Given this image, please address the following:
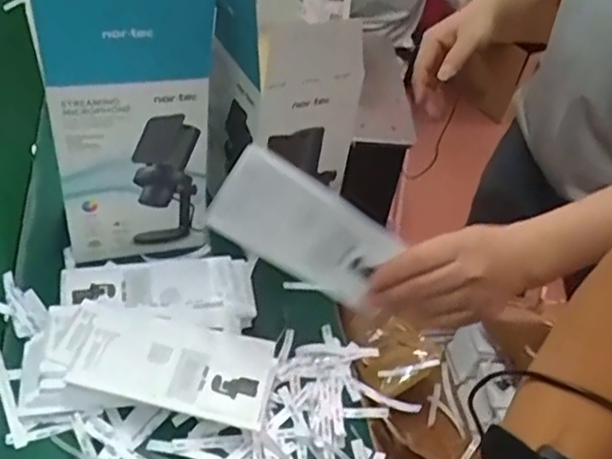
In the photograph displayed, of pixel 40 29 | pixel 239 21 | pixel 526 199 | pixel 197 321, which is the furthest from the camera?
pixel 526 199

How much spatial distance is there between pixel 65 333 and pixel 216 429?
0.17 metres

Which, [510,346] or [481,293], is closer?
[481,293]

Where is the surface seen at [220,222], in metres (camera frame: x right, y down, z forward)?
(-0.069, -0.006, 0.526)

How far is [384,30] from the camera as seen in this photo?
136.1cm

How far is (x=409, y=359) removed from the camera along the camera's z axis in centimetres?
103.2

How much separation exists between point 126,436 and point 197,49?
35.4 cm

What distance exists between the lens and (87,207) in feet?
2.23

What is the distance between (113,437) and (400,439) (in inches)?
17.97

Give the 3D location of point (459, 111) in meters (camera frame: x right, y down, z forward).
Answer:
(0.588, -0.453, 2.479)

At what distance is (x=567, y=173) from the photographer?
85.1 centimetres

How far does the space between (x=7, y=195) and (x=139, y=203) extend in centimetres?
30.7

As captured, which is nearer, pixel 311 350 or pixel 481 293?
pixel 481 293

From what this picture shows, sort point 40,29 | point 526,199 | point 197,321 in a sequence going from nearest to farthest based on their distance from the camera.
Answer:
point 40,29 < point 197,321 < point 526,199

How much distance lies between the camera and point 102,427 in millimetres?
581

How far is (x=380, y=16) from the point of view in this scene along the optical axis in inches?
52.83

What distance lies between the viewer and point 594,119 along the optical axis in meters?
0.76

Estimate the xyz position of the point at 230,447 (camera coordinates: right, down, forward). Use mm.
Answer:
(-69, 201, 597)

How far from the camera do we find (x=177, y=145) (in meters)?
0.66

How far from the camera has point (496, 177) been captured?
1.03 m

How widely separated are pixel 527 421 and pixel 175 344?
35.6cm

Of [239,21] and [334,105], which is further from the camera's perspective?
[334,105]

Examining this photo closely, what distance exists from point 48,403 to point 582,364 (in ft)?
1.51
